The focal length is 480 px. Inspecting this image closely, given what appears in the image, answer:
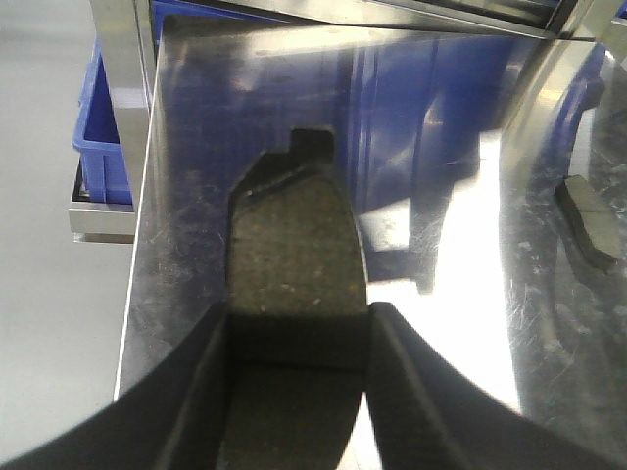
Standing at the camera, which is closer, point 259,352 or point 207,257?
point 259,352

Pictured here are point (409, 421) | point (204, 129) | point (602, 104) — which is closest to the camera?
point (409, 421)

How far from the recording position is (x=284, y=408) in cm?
11.7

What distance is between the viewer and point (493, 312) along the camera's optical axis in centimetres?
38.2

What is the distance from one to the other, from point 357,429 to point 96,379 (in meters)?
0.916

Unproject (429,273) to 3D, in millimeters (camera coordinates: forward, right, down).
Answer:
(397, 104, 49)

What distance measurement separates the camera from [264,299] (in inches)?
4.24

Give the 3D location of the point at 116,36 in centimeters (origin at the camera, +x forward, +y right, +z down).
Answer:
(59.9, -22.9, -21.8)

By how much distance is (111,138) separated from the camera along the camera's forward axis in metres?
0.913

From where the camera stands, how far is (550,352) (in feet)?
1.202

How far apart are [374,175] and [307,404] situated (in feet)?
1.190

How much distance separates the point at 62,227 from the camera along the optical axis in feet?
4.119

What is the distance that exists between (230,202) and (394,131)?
42.2 centimetres

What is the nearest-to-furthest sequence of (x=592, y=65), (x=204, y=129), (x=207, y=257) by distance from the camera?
(x=207, y=257), (x=204, y=129), (x=592, y=65)

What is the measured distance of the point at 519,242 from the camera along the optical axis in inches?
17.12

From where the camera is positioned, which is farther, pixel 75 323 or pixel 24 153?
pixel 24 153

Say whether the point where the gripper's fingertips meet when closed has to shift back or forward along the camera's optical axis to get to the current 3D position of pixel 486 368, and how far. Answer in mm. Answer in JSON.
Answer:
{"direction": "forward", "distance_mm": 231}

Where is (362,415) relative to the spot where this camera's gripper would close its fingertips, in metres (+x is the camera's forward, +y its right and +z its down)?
(0.202, 0.040, 0.104)

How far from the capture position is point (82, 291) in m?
1.163

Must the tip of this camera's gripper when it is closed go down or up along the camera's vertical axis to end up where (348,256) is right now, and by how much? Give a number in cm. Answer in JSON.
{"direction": "up", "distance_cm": 2.0}

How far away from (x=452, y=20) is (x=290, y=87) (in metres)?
0.286

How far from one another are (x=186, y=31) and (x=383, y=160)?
0.292m

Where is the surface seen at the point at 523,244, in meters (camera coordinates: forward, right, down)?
(0.434, 0.197, 0.027)

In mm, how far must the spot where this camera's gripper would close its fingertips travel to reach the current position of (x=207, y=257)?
268

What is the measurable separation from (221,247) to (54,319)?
36.13 inches

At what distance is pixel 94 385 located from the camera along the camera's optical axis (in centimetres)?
104.9

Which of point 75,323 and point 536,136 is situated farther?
point 75,323
